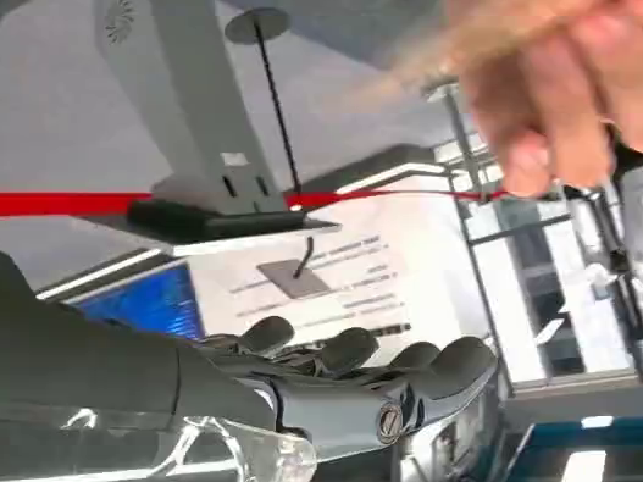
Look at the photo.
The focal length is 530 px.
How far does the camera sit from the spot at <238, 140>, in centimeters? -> 116.5 centimeters
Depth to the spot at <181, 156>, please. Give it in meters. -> 1.078 meters
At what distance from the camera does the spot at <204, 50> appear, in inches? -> 46.3 inches
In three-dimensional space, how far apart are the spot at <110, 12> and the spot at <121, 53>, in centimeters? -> 9.8 centimeters
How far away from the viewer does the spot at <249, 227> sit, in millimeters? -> 1033 millimeters
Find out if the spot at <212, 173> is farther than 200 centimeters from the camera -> No
